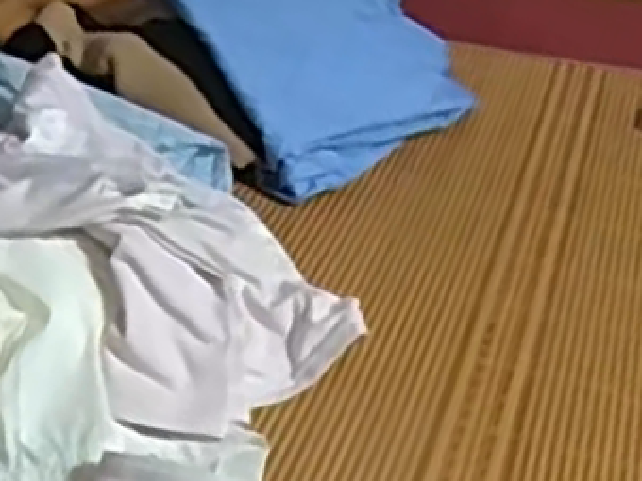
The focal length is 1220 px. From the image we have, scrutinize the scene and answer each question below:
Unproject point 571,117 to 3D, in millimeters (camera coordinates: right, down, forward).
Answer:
(222, -109, 1083)

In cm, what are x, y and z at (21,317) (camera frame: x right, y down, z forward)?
(-16.7, 4.3, 68.1)

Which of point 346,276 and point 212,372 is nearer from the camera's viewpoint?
point 212,372

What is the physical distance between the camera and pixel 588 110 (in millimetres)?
1094

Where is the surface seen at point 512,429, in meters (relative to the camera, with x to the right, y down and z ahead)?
(0.113, 0.111, 0.731)

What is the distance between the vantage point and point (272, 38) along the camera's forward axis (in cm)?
99.7

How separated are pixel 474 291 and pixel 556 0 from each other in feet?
1.77

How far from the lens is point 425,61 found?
1064 mm

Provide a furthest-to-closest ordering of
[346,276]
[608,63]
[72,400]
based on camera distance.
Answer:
[608,63] → [346,276] → [72,400]

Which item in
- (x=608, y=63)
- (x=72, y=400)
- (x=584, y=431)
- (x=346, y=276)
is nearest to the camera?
(x=72, y=400)

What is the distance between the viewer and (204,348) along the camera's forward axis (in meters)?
0.71

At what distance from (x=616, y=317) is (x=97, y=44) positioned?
1.505 ft

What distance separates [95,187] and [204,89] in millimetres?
269

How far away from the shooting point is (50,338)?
0.68 metres

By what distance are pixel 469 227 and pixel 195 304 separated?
0.928 feet

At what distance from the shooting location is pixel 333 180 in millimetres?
955

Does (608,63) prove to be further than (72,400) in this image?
Yes

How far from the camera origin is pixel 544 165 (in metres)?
1.02

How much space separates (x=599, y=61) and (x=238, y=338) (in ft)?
1.94

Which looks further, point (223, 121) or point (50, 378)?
point (223, 121)

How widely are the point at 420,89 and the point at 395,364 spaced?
335 millimetres

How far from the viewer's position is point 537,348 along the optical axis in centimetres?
80.4

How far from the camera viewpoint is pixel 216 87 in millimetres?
967
